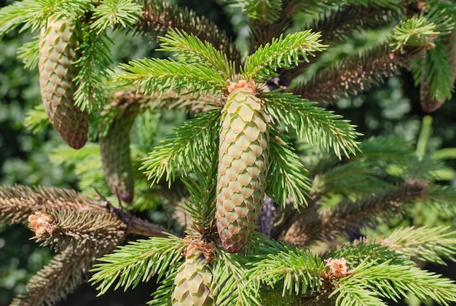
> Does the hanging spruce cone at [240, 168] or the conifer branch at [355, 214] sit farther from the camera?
The conifer branch.
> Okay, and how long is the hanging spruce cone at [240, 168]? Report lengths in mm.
100 mm.
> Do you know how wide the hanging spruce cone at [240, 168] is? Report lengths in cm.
2.9 cm.
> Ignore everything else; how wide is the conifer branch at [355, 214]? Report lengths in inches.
1.0 in.
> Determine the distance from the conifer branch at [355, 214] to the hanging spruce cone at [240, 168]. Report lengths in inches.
8.1 in.
